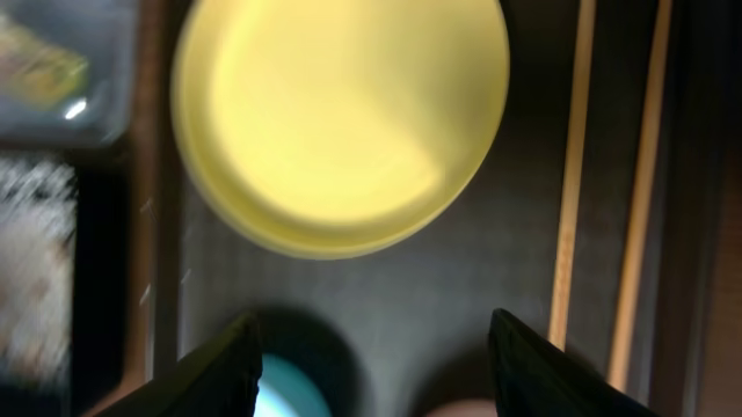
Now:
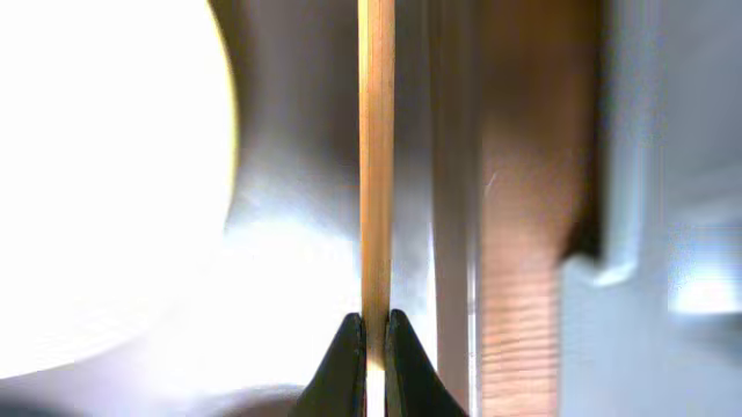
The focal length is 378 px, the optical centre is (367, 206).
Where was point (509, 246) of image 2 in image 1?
[739, 262]
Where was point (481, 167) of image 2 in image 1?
[716, 188]
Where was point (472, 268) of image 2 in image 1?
[696, 276]
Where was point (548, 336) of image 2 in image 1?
out of view
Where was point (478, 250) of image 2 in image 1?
[704, 261]
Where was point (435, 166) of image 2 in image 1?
[671, 181]
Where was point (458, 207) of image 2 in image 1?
[689, 219]
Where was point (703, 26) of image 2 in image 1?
out of view
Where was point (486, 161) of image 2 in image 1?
[722, 184]
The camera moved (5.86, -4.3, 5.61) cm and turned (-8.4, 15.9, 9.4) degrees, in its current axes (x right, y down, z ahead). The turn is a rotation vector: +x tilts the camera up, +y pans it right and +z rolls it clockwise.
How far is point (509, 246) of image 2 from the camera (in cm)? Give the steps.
Match in image 1: (739, 262)
Lens distortion: small
Without the rotation = (739, 262) rotated by (8.4, -15.9, -9.4) degrees = (573, 159)
Disparity in y = 159 - 246 = -87 px
Pixels from centre = 159 - 206 = -47 px
Depth = (focal length · move down - pixels from centre · move ahead) / disparity = (378 · (-4.3) - (-47) · 5.61) / (-87) = (-1625.4 - (-263.67)) / (-87) = -1361.73 / (-87) = 15.7 cm
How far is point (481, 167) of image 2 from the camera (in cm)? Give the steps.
Match in image 1: (716, 188)
Lens distortion: small
Without the rotation = (716, 188) rotated by (8.4, -15.9, -9.4) degrees = (554, 99)
Disparity in x = 554 - 481 = 73 px
Pixels from centre = 554 - 367 = 187 px
Depth = (focal length · move right - pixels from centre · move ahead) / disparity = (378 · 5.86 - 187 · 5.61) / 73 = (2215.08 - 1049.07) / 73 = 1166.01 / 73 = 16.0 cm
